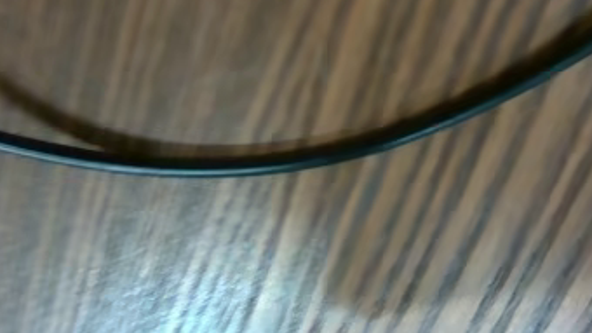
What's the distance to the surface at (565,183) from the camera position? Roughly 92 mm.
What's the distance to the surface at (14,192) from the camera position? Roughly 114 mm.
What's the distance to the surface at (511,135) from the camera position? Roughly 91 mm.
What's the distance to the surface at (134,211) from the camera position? Roughly 110 mm.
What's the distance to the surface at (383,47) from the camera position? Roughly 90 mm.
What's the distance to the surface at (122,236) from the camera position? Roughly 112 mm.
